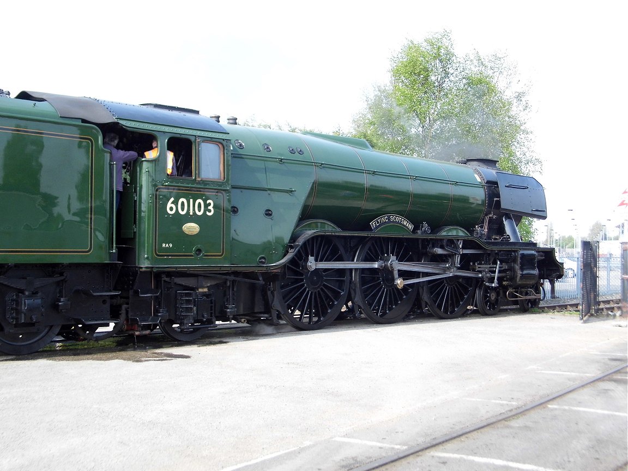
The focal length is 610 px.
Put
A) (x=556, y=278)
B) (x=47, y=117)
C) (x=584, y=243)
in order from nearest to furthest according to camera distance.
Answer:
(x=47, y=117), (x=584, y=243), (x=556, y=278)

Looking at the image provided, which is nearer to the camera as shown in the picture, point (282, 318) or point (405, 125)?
point (282, 318)

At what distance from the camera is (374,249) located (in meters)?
12.9

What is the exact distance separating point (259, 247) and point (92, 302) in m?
2.88

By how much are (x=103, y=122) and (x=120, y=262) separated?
1.96 m

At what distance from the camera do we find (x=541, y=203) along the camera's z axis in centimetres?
1684

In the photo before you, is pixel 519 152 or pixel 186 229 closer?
pixel 186 229

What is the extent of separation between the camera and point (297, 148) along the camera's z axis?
37.4 ft

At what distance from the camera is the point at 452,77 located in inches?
1329

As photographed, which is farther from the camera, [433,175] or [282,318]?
[433,175]

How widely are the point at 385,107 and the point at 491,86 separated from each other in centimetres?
596

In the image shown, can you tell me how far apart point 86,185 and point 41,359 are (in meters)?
2.35

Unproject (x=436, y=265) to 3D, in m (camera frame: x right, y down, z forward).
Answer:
(2.74, 0.66, 13.66)

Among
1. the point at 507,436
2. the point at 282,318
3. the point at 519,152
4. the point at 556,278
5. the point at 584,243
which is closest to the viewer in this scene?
the point at 507,436

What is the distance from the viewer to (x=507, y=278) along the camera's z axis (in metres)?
15.3

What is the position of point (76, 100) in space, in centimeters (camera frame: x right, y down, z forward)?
(-328, -186, 841)

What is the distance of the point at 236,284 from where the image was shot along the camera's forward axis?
10.3 metres

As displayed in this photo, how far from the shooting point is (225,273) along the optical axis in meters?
10.1

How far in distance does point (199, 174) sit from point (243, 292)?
91.9 inches

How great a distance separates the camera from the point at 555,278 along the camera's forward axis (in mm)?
16656

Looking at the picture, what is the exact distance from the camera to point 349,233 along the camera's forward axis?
11805mm

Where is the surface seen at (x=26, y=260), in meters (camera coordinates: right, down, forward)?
(-3.66, 0.32, 7.77)

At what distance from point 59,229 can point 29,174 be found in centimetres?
79
